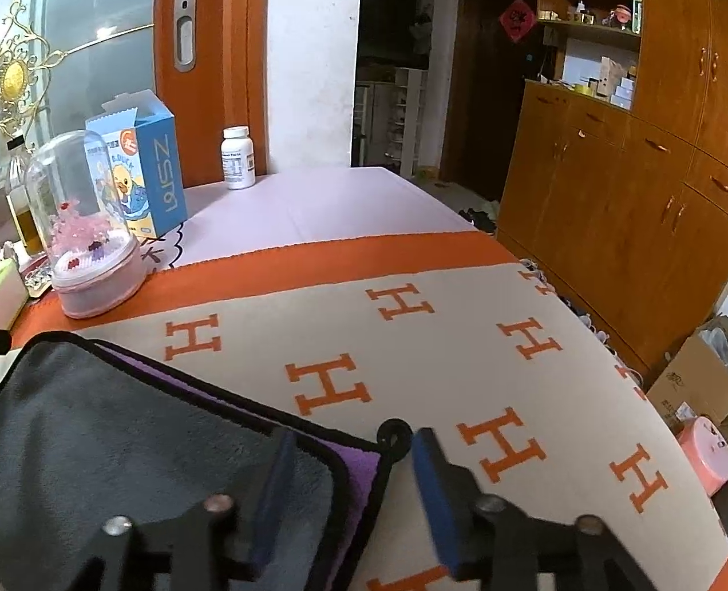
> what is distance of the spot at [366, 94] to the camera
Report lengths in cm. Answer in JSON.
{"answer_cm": 260.5}
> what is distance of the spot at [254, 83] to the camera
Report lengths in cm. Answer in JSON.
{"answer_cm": 50.5}
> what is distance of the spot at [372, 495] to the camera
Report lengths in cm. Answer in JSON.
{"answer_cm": 15.0}
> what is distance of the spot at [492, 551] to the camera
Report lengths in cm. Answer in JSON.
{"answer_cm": 5.5}
